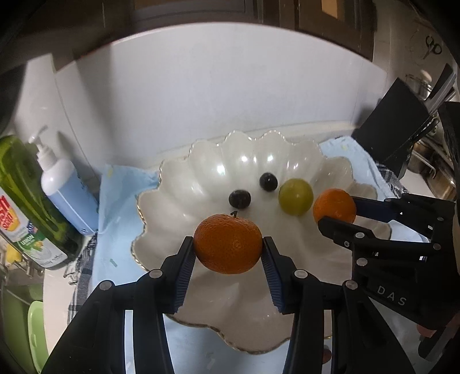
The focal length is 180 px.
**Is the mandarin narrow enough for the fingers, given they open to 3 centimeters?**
No

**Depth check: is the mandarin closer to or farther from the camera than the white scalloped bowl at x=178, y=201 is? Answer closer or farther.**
Closer

